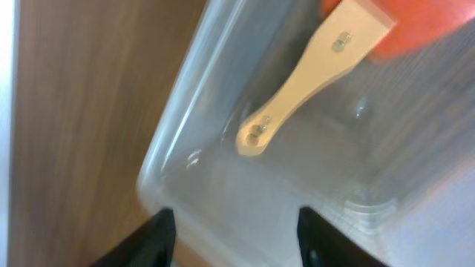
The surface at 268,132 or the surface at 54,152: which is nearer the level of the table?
the surface at 54,152
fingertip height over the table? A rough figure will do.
roughly 13 centimeters
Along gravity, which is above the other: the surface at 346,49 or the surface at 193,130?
the surface at 346,49
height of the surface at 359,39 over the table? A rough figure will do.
roughly 2 centimeters
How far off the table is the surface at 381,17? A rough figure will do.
roughly 2 centimeters
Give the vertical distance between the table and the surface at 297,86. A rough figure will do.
roughly 2 centimeters
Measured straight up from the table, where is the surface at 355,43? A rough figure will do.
roughly 2 centimeters
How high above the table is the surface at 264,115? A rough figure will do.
roughly 2 centimeters
